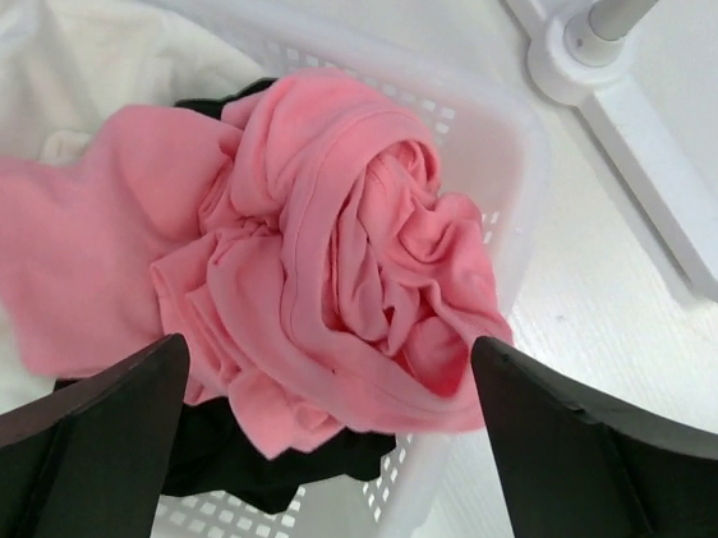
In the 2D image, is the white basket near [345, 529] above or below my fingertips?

below

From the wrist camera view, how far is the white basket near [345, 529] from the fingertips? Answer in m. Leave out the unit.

0.146

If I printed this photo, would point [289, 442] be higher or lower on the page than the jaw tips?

lower

